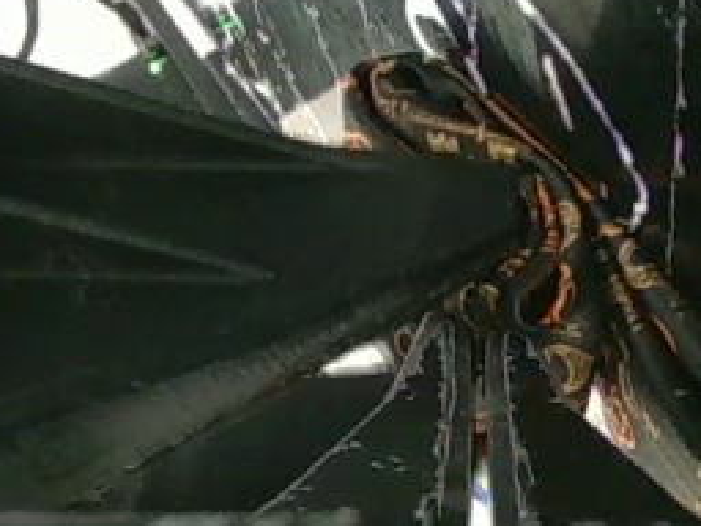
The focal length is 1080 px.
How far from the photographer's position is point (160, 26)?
0.53 m

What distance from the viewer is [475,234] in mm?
131

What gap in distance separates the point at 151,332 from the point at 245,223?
20 millimetres

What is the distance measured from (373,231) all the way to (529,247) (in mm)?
21

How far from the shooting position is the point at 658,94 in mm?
104

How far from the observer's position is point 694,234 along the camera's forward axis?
0.378 ft

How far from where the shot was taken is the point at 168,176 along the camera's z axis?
147mm

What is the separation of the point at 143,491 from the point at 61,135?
0.06 meters

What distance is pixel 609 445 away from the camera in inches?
3.70

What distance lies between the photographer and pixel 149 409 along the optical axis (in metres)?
0.12

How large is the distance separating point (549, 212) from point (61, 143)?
66 mm

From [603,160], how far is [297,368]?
4.4cm

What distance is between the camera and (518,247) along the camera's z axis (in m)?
0.14

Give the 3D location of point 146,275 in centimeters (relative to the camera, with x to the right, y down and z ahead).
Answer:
(-2.4, 0.1, 13.3)

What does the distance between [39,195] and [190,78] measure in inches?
14.64

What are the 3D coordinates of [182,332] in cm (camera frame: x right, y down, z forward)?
(-1.8, 0.8, 12.5)

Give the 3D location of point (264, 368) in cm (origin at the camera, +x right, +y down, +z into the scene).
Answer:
(-0.9, 1.2, 12.3)

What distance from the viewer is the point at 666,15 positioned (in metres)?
0.09
